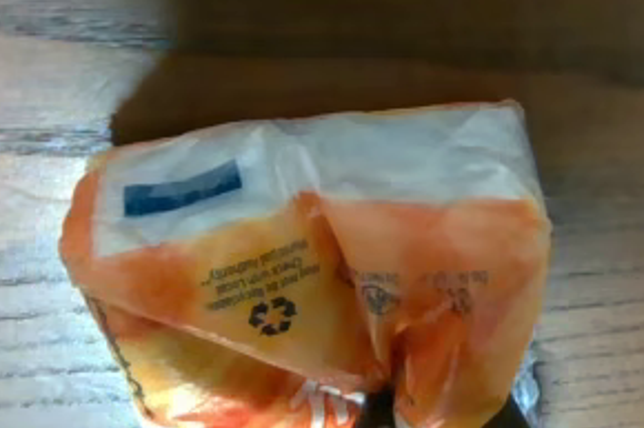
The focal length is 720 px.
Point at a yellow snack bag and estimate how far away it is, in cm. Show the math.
Location: (305, 256)
Edge pixels: (114, 345), (525, 345)
Size in pixels = 525 - 114 = 411 px
Physical size ~ 4.6 cm
Depth = focal length * physical size / size in pixels = 720 * 4.6 / 411 = 8.1 cm
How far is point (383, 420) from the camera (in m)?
0.083
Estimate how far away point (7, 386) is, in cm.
10.4
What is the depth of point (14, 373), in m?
0.103
